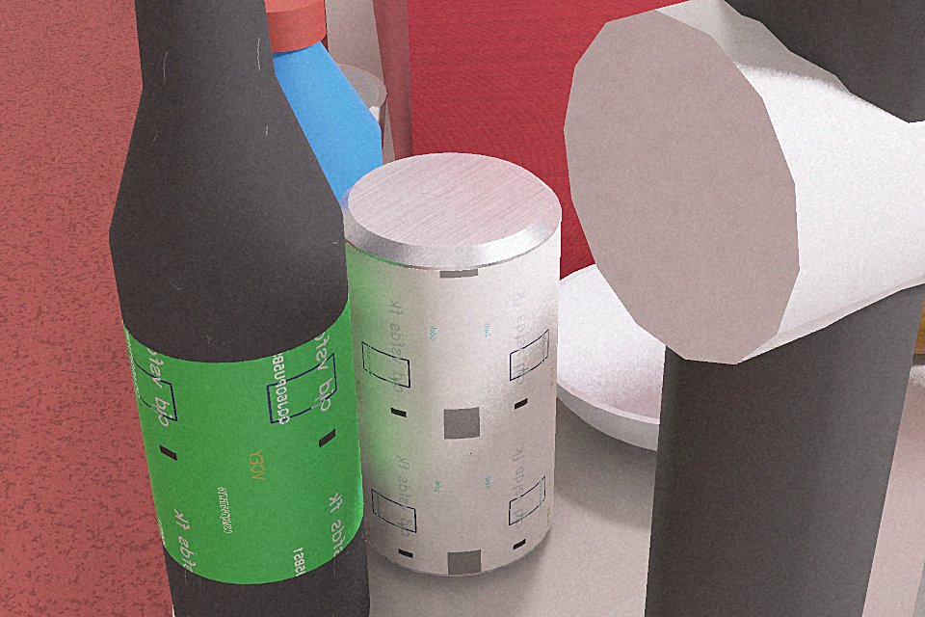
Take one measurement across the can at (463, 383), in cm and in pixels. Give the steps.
True span ≈ 13.3 cm
Edges: (445, 153), (479, 574)
Span in the image = √((479 - 445)² + (574 - 153)²) = 422 px
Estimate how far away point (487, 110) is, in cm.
51.4
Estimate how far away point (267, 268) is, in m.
0.334
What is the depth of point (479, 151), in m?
0.522
